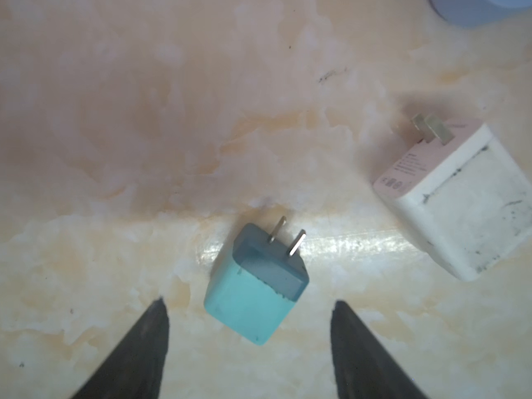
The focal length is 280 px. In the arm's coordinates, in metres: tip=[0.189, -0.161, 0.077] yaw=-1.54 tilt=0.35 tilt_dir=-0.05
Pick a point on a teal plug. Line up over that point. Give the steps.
Teal plug: at (261, 278)
Going straight down, the gripper lands at: (246, 256)
Gap right in the image: about 0.008 m
Gap up in the image: about -0.010 m
Image right, in the arm's axes = (cos(yaw), sin(yaw)) = (cos(-1.54), sin(-1.54)) = (0.031, -1.000)
Image up, in the arm's axes = (-sin(yaw), cos(yaw)) = (1.000, 0.031)
Move = gap right * image right + gap up * image up = 0.008 * (0.031, -1.000) + (-0.010) * (1.000, 0.031) = (-0.010, -0.008) m
New position = tip + move = (0.189, -0.161) + (-0.010, -0.008) = (0.179, -0.169) m
Length of the move = sqrt((-0.010)^2 + (-0.008)^2) = 0.013 m
Already lined up (within 0.02 m)? 0.013 < 0.02, so yes
